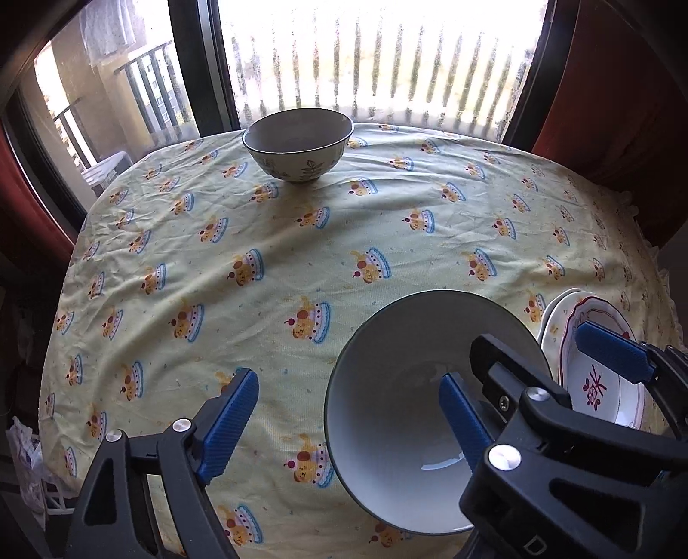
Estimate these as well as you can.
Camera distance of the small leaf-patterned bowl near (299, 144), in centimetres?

29.5 cm

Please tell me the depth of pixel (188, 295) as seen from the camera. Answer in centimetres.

22.5 cm

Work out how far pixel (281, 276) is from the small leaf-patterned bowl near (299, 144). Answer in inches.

7.4 in

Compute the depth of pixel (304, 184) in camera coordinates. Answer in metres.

0.304 m

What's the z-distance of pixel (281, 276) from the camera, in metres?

0.240 m

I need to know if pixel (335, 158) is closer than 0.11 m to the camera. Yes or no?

No

